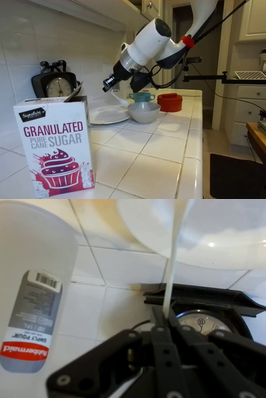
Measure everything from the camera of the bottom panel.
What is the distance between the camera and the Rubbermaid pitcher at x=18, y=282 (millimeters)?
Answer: 196
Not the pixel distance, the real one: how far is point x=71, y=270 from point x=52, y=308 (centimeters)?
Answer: 6.1
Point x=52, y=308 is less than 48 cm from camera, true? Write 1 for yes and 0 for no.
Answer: 1
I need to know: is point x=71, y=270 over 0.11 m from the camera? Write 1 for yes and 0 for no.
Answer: 1
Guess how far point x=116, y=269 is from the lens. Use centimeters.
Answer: 34.1
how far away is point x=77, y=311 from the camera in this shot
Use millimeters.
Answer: 417
